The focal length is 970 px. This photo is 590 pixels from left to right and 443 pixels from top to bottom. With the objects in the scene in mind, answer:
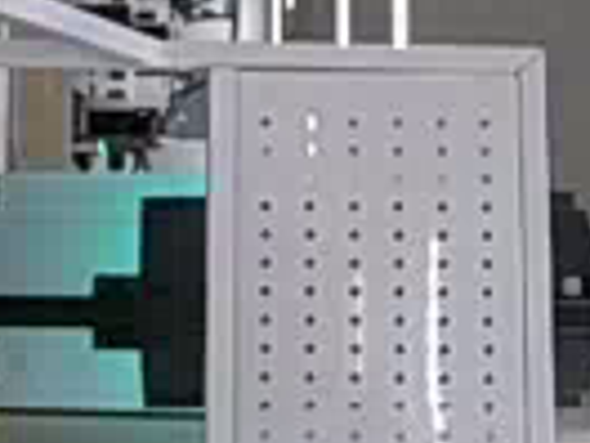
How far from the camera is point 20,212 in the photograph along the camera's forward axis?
7.186 ft

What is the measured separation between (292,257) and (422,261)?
0.238 ft

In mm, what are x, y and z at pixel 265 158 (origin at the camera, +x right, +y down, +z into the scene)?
(-19, -36, 563)

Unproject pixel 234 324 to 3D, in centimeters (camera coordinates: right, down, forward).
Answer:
(-3.7, 5.8, 55.5)

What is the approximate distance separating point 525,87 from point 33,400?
5.912 ft

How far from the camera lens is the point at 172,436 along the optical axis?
2.207m

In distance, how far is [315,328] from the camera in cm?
56.0

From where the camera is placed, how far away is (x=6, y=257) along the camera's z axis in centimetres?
217.2

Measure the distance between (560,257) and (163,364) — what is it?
0.630 m

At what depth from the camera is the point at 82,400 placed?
217.2 cm

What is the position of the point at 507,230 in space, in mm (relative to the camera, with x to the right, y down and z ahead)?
(115, 5, 576)

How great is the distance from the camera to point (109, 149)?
841.0 centimetres

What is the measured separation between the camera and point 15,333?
2.159 metres

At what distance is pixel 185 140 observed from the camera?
27.914 ft

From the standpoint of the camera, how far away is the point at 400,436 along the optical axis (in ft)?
1.839
